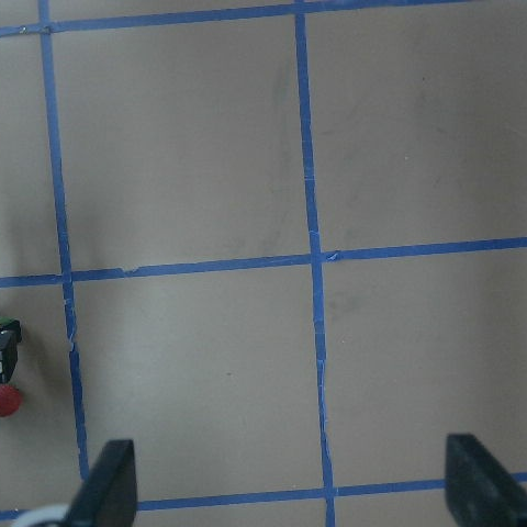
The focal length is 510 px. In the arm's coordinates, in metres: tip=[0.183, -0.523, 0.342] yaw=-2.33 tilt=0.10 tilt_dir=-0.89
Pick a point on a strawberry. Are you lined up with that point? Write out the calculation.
Strawberry: at (3, 397)
Going straight down, the gripper lands at: (260, 322)
Offset right in the image ≈ -0.244 m
Offset up in the image ≈ -0.064 m
Image right, in the arm's axes = (cos(yaw), sin(yaw)) = (cos(-2.33), sin(-2.33)) = (-0.688, -0.725)
Image up, in the arm's axes = (-sin(yaw), cos(yaw)) = (0.725, -0.688)
Move = offset right × image right + offset up × image up = -0.244 × (-0.688, -0.725) + (-0.064) × (0.725, -0.688) = (0.121, 0.221) m
Target = tip + move = (0.183, -0.523) + (0.121, 0.221) = (0.304, -0.302) m
Length of the move = √(0.121² + 0.221²) = 0.252 m
Lined up (within 0.02 m)? 0.252 ≥ 0.02, so no
